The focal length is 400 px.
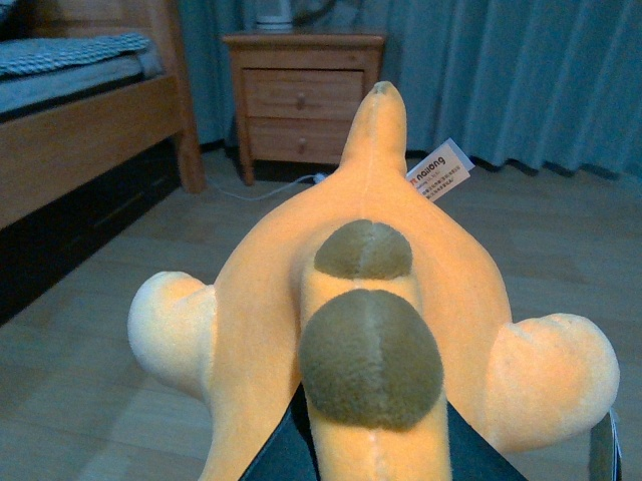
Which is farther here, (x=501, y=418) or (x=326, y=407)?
(x=501, y=418)

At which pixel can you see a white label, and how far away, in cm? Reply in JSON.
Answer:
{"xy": [438, 167], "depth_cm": 21.5}

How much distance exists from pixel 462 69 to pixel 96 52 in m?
1.16

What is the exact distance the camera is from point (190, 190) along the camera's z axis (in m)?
1.42

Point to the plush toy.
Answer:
[440, 271]

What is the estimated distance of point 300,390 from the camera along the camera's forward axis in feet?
0.26

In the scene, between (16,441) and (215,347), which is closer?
(215,347)

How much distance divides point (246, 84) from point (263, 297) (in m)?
1.29

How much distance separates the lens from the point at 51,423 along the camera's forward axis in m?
0.68

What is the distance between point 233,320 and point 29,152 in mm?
924

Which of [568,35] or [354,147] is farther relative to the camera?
[568,35]

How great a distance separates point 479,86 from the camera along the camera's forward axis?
4.569 ft

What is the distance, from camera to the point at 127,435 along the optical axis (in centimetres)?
65.7

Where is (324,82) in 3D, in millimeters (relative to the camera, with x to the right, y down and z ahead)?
(12, -504, 1239)

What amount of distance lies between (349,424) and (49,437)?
0.81 metres

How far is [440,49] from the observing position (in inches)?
55.16

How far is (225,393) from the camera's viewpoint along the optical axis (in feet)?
0.41

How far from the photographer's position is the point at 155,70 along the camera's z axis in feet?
4.04

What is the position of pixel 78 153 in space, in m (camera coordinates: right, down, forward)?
(-0.570, -0.214, 0.931)
